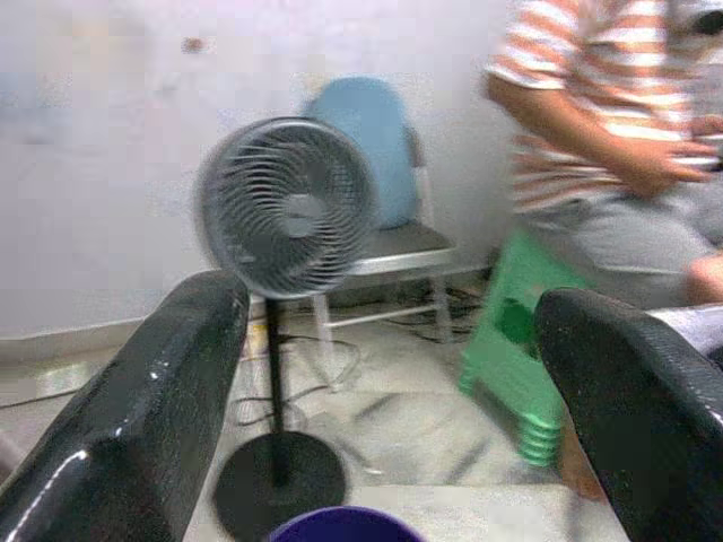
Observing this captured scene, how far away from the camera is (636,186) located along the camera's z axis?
814 mm

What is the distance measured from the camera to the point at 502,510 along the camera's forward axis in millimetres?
956

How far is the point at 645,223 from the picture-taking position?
818mm

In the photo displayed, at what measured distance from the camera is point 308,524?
0.645m

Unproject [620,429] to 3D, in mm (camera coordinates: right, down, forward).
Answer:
(41, 26, 73)

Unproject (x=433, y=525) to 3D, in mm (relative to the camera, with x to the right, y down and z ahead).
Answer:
(140, 514, 915)

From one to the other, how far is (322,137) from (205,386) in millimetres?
594

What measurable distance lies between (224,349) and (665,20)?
3.379 feet

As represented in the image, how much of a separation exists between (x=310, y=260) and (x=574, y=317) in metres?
0.597

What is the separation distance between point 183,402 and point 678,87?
107.2cm

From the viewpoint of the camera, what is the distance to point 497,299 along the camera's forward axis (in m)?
1.163

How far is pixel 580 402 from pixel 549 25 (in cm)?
86.1

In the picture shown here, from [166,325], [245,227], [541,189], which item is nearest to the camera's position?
[166,325]

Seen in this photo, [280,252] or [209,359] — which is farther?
[280,252]

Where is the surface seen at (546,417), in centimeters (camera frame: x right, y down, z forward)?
(40.7, 33.1, 101.9)

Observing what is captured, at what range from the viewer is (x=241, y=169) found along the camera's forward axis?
23.42 inches

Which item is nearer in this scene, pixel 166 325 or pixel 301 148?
pixel 166 325

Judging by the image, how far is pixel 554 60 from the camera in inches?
31.23

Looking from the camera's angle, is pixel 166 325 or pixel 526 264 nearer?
pixel 166 325

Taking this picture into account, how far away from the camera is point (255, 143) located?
1.952 feet

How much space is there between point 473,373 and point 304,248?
0.743 m

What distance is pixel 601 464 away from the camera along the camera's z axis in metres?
0.079

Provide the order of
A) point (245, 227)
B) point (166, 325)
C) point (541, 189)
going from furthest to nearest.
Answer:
point (541, 189)
point (245, 227)
point (166, 325)
